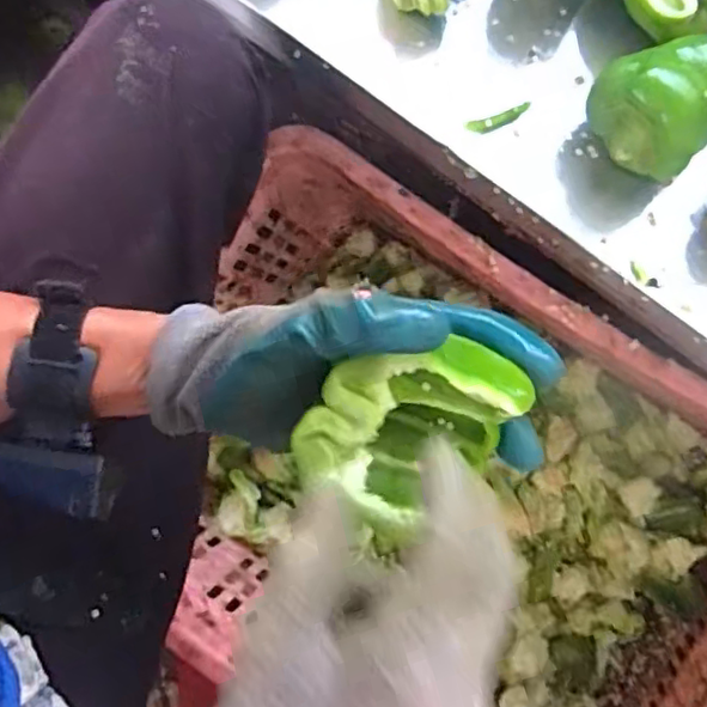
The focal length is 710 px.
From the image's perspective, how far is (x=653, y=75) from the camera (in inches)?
14.18

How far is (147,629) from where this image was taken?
0.447 m

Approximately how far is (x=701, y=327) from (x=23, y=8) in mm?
761

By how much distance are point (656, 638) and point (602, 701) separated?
8.1 centimetres

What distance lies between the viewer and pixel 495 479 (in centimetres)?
62.9

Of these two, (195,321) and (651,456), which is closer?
(195,321)

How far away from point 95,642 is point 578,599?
406mm

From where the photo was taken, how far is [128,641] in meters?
0.442

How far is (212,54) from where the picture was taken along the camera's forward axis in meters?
0.380

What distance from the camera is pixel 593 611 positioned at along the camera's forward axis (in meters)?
0.665

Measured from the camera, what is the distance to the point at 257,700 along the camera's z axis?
24.2 cm

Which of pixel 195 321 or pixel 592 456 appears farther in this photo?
pixel 592 456

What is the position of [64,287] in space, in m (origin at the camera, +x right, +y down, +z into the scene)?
(-0.135, -0.033, 0.347)

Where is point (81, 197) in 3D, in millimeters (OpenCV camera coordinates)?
(-141, -83, 379)

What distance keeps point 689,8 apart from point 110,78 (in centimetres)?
32.7

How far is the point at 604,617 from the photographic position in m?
0.666

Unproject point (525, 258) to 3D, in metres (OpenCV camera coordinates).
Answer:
(0.117, -0.065, 0.468)

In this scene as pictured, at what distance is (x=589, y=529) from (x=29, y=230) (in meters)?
0.508

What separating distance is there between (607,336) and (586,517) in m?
0.236

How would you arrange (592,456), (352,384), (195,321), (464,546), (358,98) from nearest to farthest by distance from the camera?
(464,546), (352,384), (195,321), (358,98), (592,456)

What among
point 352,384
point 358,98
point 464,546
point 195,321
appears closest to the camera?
point 464,546

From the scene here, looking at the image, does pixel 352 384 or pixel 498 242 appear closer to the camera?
pixel 352 384

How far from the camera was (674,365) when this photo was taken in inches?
17.80
